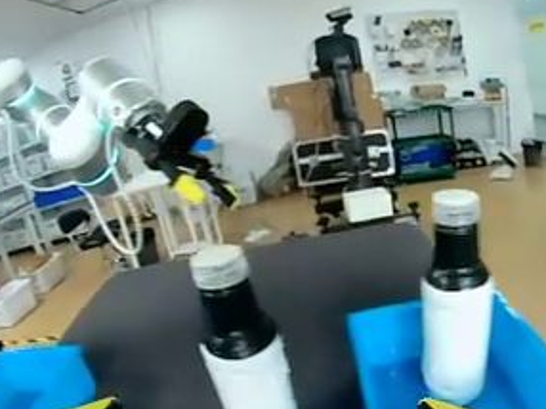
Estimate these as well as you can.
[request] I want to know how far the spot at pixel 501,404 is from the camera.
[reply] 30cm.
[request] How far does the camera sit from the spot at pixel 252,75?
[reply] 436cm.
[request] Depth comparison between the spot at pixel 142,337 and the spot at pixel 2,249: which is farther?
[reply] The spot at pixel 2,249.
